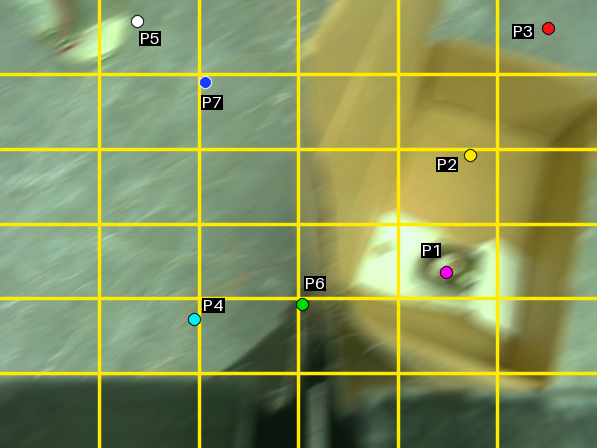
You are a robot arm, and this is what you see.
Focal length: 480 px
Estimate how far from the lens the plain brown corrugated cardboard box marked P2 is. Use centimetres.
29.7
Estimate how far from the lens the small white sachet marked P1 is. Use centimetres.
25.2
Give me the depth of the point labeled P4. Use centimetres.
26.6
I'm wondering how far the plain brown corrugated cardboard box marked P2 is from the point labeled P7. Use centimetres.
18.3
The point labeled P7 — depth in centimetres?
33.1
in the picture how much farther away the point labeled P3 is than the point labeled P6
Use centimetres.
22.1
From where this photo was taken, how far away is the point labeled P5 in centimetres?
35.5
